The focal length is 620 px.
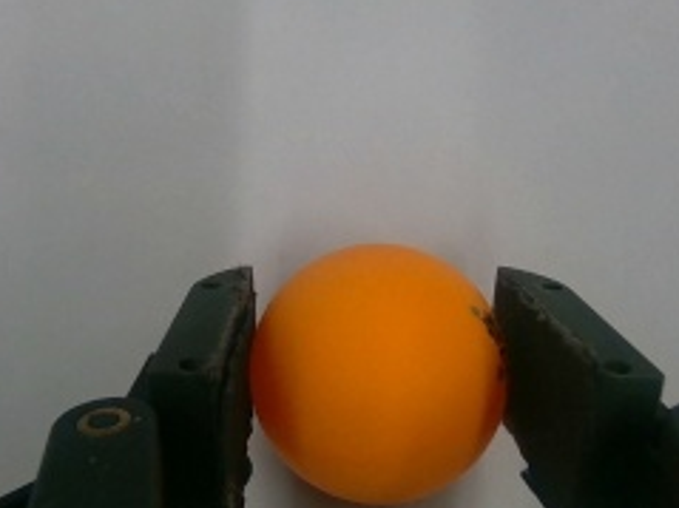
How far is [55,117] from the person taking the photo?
127 mm

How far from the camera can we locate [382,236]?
0.409 feet

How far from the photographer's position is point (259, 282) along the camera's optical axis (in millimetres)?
124

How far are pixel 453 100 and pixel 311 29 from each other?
3.3cm

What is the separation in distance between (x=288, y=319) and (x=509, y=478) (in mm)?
65

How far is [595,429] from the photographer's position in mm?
65

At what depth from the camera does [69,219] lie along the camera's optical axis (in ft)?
0.41

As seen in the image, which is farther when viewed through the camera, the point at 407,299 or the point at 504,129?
the point at 504,129

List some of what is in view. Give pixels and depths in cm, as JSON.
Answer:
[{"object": "orange ball", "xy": [376, 373], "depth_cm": 7.3}]

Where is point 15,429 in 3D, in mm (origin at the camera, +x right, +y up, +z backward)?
(-65, -35, -120)

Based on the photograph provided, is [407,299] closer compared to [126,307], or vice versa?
[407,299]

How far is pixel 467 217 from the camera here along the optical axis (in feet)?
0.41

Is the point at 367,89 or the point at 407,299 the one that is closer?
the point at 407,299

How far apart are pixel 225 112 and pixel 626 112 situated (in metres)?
0.08

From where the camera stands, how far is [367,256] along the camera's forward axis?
86mm

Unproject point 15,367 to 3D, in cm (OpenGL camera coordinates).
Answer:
(-6.5, -2.3, -12.1)

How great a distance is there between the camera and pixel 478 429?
0.08m
